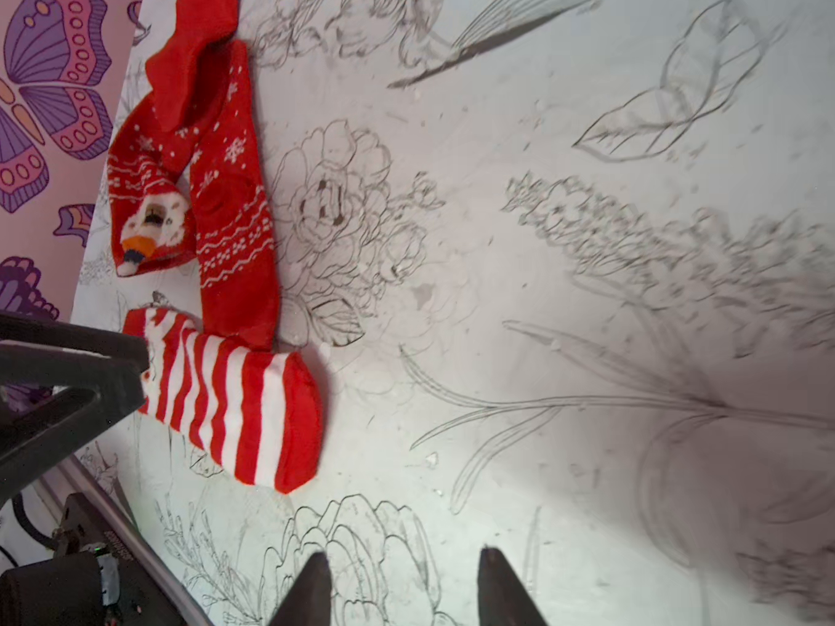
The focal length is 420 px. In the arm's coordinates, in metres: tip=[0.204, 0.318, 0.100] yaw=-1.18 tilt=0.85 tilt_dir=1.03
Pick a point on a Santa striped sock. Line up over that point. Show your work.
Santa striped sock: at (238, 398)
Spot straight below the gripper: (531, 510)
Error right in the picture ≈ -0.169 m
Error up in the picture ≈ 0.045 m
Picture right, in the arm's axes = (cos(yaw), sin(yaw)) = (cos(-1.18), sin(-1.18)) = (0.381, -0.925)
Picture up, in the arm's axes = (-sin(yaw), cos(yaw)) = (0.925, 0.381)
Move = error right × picture right + error up × picture up = -0.169 × (0.381, -0.925) + 0.045 × (0.925, 0.381) = (-0.023, 0.173) m
Target = tip + move = (0.204, 0.318) + (-0.023, 0.173) = (0.181, 0.491) m
Distance to move = √((-0.023)² + 0.173²) = 0.175 m
Lined up before the move (within 0.02 m)? 0.175 ≥ 0.02, so no
